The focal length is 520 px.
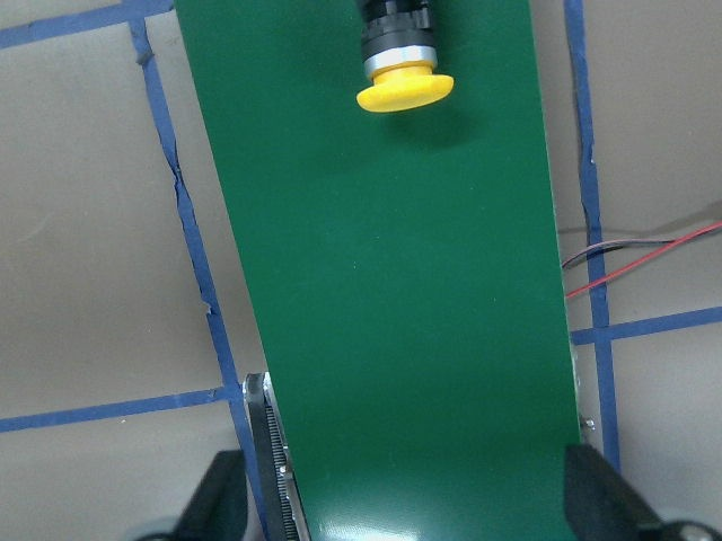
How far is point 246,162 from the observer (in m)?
0.24

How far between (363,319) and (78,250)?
0.20m

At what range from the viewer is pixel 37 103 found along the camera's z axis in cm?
31.0

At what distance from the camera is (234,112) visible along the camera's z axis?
232 millimetres

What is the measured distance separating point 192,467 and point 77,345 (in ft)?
0.37

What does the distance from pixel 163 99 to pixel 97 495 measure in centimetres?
27.9

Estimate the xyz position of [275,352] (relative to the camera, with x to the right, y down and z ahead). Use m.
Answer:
(-0.043, 0.040, 0.258)

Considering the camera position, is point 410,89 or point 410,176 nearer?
point 410,89

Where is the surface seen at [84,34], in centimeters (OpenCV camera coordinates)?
(-16.0, -13.6, 29.9)

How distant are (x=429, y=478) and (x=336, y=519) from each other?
0.180 feet

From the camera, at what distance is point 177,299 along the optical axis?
1.095 ft

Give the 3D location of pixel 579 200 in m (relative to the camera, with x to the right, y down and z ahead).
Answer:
(0.125, -0.041, 0.305)

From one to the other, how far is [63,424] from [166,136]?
0.21 m

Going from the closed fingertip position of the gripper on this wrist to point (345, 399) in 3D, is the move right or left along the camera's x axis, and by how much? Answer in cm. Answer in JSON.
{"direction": "left", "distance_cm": 2.1}

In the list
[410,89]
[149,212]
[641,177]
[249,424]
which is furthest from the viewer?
[249,424]

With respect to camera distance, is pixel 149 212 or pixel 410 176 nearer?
pixel 410 176

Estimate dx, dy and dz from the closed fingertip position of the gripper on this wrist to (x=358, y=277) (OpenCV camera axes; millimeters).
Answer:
(-14, -54, 88)

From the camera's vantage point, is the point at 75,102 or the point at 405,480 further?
the point at 75,102

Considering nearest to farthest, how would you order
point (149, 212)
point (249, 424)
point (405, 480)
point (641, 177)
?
point (405, 480)
point (641, 177)
point (149, 212)
point (249, 424)

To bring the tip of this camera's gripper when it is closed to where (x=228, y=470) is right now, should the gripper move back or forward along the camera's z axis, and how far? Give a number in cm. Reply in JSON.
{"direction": "back", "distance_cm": 2.8}

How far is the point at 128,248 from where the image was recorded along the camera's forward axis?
1.076 feet

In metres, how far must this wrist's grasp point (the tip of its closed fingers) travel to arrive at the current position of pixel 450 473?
0.12

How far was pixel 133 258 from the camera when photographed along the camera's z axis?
1.080 feet

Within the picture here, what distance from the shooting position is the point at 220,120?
0.23 m

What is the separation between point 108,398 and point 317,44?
27.1cm

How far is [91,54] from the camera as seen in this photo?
302 mm

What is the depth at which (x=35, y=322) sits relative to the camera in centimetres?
34.4
